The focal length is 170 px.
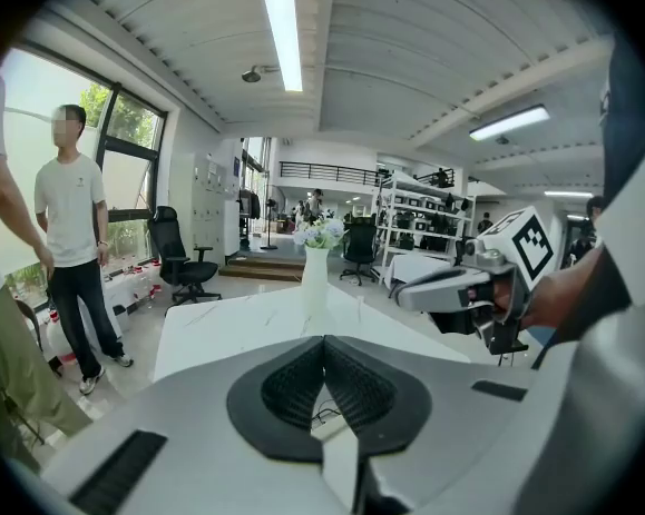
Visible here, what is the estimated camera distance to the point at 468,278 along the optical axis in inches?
5.85

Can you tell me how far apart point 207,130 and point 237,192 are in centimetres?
193.2

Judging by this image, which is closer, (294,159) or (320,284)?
(320,284)

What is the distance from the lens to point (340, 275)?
323.0cm

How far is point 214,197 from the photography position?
231.3 centimetres

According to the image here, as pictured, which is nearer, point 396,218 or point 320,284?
point 320,284

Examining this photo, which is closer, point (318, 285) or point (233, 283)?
point (318, 285)

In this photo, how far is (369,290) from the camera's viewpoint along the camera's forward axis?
2651 millimetres

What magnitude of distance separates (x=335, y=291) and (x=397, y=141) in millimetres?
3644

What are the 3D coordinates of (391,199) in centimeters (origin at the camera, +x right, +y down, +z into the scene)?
(118.5, -99.5, 267.4)

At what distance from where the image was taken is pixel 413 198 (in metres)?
2.878

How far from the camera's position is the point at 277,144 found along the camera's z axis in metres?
4.237

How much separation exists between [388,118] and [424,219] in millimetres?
1971

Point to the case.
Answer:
(329, 428)

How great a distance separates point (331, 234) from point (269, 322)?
0.339 metres

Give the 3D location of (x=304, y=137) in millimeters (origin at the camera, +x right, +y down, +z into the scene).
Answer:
(-340, -2323, 2815)

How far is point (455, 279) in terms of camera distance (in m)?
0.158

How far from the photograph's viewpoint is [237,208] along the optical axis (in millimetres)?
3176
